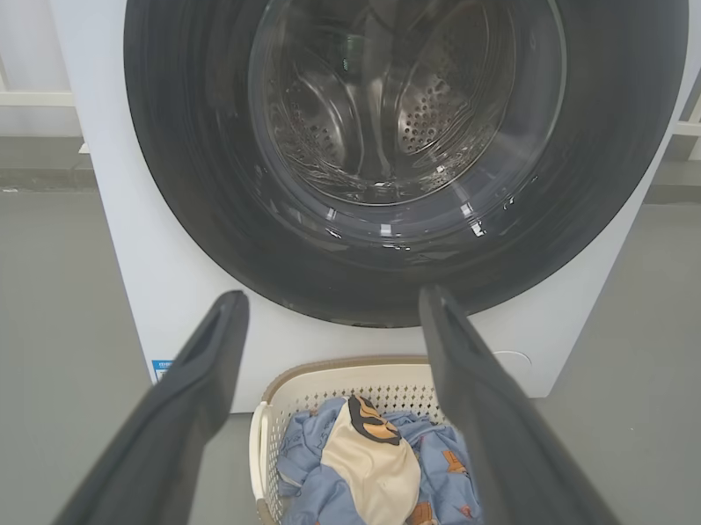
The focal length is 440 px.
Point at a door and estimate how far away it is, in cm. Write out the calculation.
Location: (180, 135)
Opposite edges: (133, 122), (668, 122)
Apparent size = 668 - 133 = 535 px
Real size ≈ 46.8 cm
Distance from the camera = focal length × real size / apparent size = 440 × 46.8 / 535 = 38.5 cm
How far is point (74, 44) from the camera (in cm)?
35.5
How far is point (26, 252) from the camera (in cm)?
95.2
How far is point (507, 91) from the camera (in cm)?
44.6
